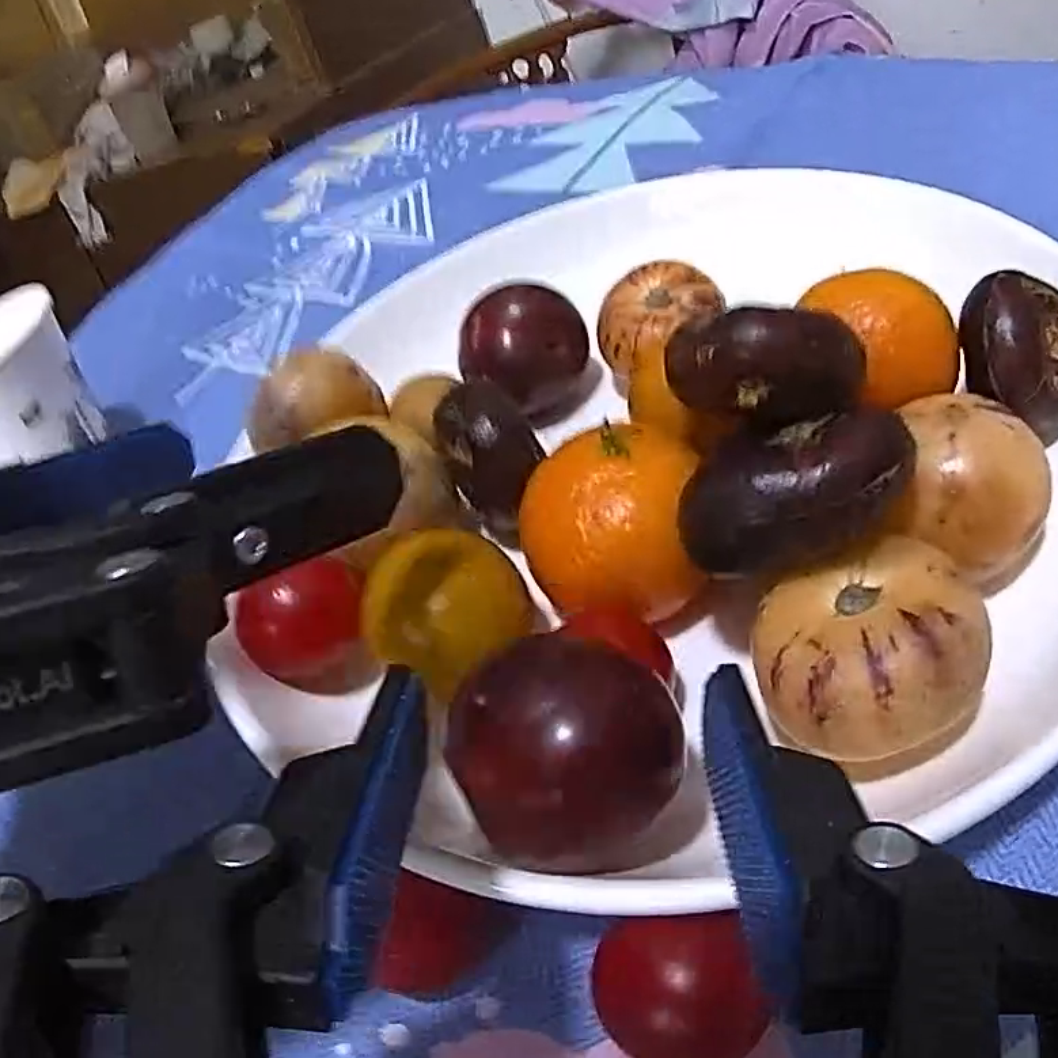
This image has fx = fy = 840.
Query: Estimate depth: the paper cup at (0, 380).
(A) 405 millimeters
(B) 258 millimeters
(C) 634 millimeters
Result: B
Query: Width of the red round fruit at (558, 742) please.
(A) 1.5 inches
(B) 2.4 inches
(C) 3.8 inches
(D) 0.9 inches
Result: A
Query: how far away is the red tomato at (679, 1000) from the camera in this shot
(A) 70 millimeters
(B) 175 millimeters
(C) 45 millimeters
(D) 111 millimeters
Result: D
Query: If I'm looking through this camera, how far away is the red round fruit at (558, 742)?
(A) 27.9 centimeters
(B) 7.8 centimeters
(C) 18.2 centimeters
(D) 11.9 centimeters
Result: D
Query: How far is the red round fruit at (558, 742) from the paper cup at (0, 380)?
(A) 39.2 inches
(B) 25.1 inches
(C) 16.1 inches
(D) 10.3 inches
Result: D
